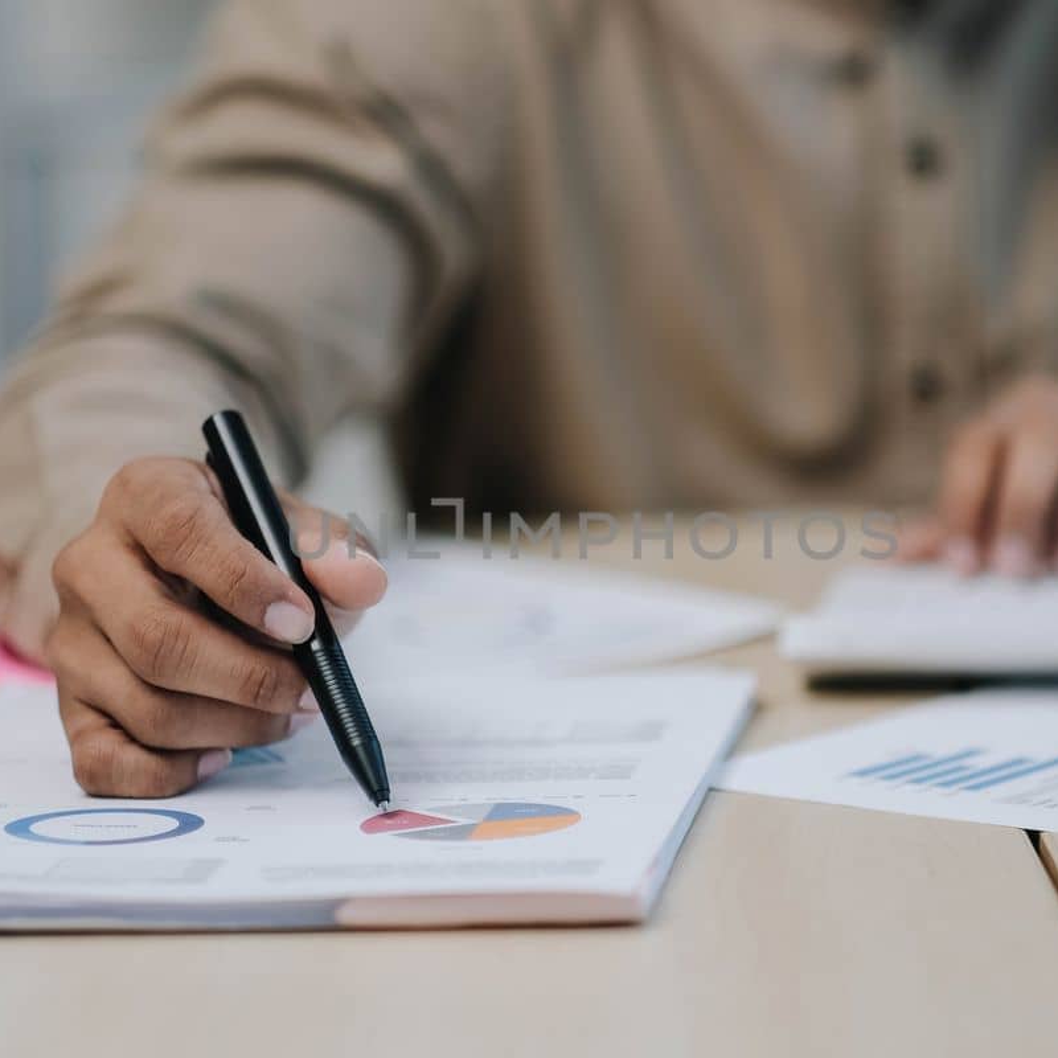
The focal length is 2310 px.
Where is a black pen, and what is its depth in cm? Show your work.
Location: (323, 640)
Endpoints: (217, 415), (386, 810)
Size in the image = sqrt((386 - 217)**2 + (810 - 415)**2) = 430 px
True size ~ 13.0 cm
Distance from the camera = focal length * true size / size in the image = 2310 * 13.0 / 430 = 69.8 cm
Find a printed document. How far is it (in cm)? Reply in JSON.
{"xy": [295, 824], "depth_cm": 67.4}
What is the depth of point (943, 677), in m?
0.862
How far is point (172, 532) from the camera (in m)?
0.706
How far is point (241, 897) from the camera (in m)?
0.617
